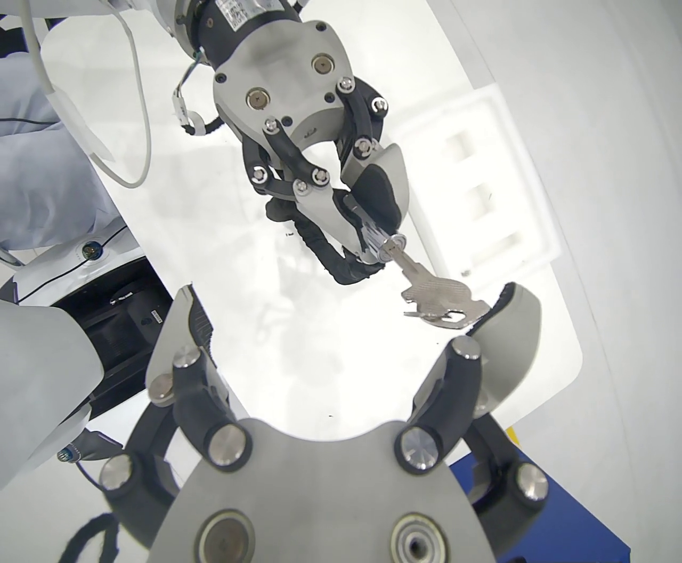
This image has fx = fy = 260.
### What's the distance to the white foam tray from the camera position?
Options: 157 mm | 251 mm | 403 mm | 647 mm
403 mm

